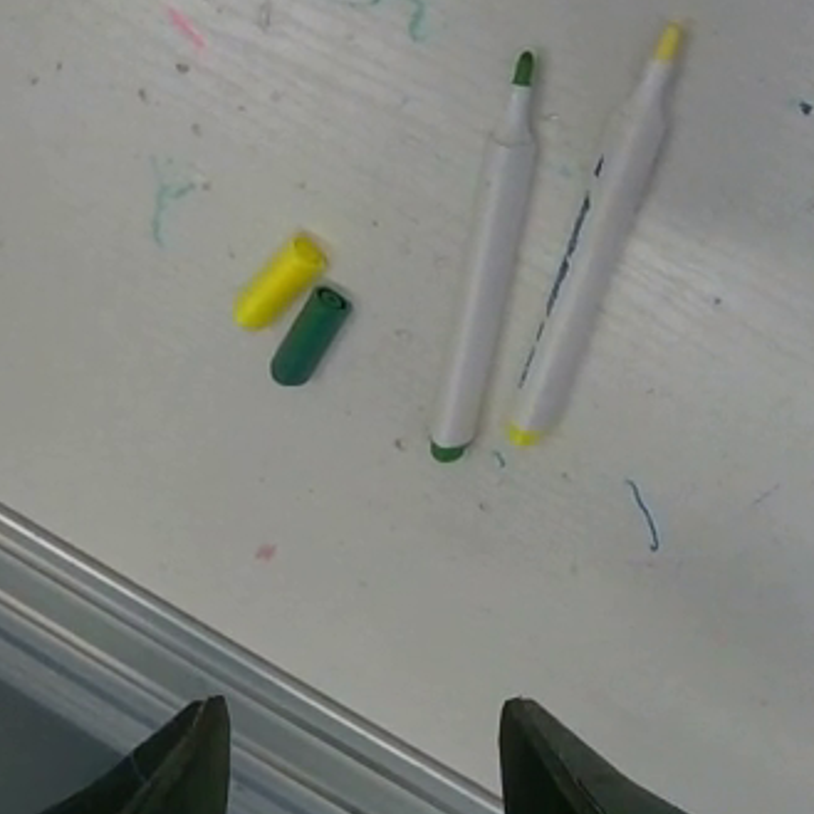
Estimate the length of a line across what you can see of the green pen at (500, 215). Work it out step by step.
Real span: about 11.0 cm
Endpoints: (453, 459), (532, 53)
Apparent span = sqrt((532 - 453)^2 + (459 - 53)^2) = 414 px
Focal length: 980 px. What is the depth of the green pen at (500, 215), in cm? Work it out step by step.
Distance = focal length * real span / apparent span = 980 * 11.0 / 414 = 26.0 cm
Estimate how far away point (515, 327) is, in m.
0.27
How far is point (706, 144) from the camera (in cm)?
22.7
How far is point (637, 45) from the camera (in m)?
0.22
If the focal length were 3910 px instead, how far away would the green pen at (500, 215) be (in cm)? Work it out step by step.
Distance = focal length * real span / apparent span = 3910 * 11.0 / 414 = 103.9 cm
